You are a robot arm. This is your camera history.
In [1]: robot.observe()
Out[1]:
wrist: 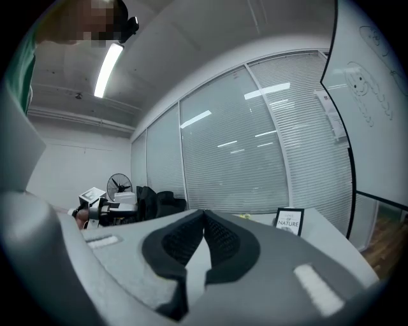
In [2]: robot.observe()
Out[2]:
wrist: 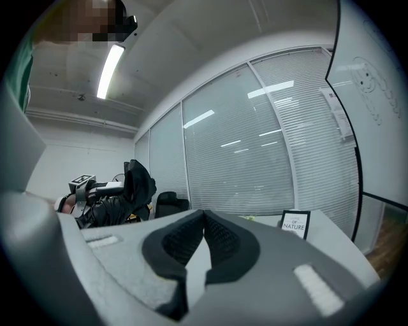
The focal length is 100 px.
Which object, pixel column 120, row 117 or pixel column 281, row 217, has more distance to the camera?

pixel column 120, row 117

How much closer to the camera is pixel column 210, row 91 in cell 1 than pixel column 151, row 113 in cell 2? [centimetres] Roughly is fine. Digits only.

98

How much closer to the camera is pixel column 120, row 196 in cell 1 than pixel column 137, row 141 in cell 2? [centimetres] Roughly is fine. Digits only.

144

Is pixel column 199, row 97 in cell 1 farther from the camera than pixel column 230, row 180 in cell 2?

yes

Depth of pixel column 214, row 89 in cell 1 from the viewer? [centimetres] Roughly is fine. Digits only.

107

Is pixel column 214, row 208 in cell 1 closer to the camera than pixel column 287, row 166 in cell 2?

no

